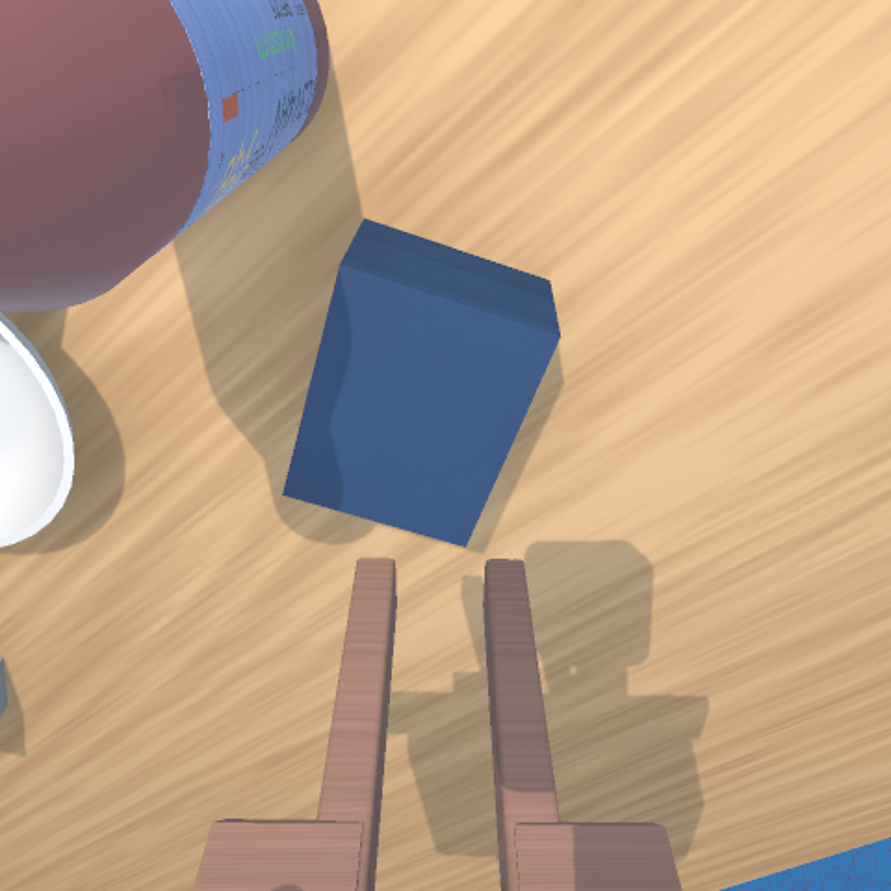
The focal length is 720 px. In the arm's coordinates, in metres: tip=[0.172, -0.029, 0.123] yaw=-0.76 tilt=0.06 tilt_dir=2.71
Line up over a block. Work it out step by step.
Block: pixel (420, 383)
Where the gripper would land: (456, 392)
Error right in the picture ≈ -0.009 m
Error up in the picture ≈ 0.002 m
Picture right, in the arm's axes = (cos(yaw), sin(yaw)) = (cos(-0.76), sin(-0.76)) = (0.725, -0.689)
Picture up, in the arm's axes = (-sin(yaw), cos(yaw)) = (0.689, 0.725)
Move = error right × picture right + error up × picture up = -0.009 × (0.725, -0.689) + 0.002 × (0.689, 0.725) = (-0.005, 0.008) m
Target = tip + move = (0.172, -0.029) + (-0.005, 0.008) = (0.167, -0.021) m
Distance to move = √((-0.005)² + 0.008²) = 0.009 m
Lined up before the move (within 0.02 m)? 0.009 < 0.02, so yes
